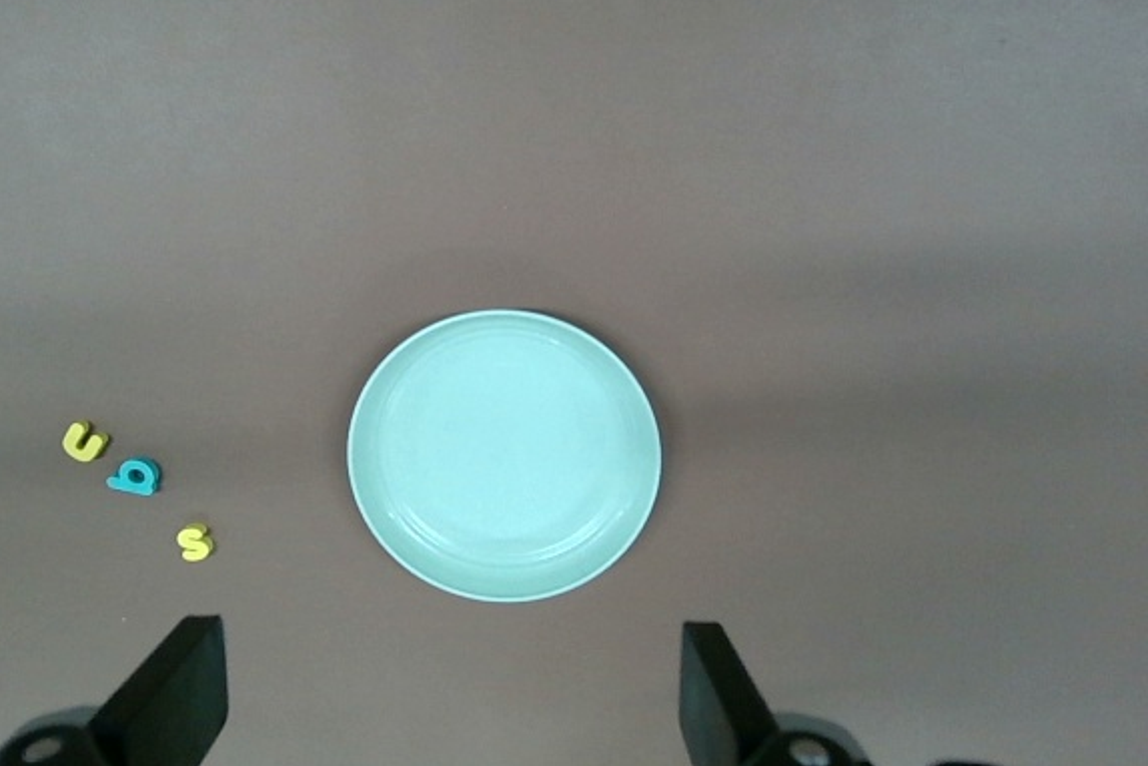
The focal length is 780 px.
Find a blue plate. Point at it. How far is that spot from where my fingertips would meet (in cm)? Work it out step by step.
Where the fingertips would meet: at (460, 638), depth ≈ 16.4 cm
Blue plate: at (503, 452), depth ≈ 51.5 cm
Forward = object depth - fingertip depth = 51.5 - 16.4 = 35.1 cm
Right of the fingertips ≈ 0.5 cm
Down from the fingertips ≈ 0.4 cm
Distance = sqrt(forward^2 + right^2 + down^2) = sqrt(35.1^2 + 0.5^2 + 0.4^2) = 35.1 cm
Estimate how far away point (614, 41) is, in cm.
44.9
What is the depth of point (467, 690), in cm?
56.8
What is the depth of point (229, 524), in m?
0.54
